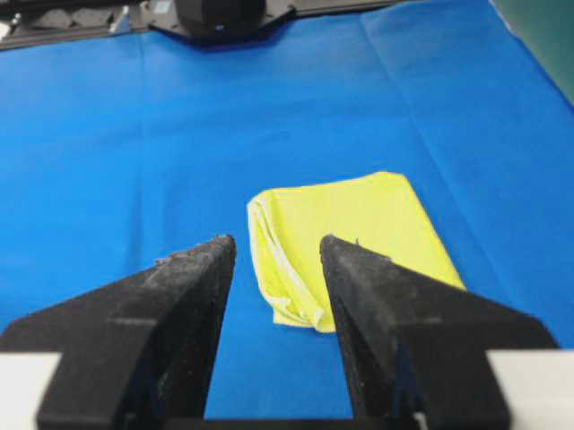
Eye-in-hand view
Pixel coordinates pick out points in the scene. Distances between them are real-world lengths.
| pixel (566, 136) to pixel (559, 207) dist | 10.8 cm |
| d(pixel (402, 43), pixel (230, 63)) | 21.4 cm |
| pixel (68, 219) / pixel (153, 36) distance | 35.3 cm |
| pixel (230, 63) depth | 71.0 cm |
| pixel (402, 43) depth estimate | 72.3 cm |
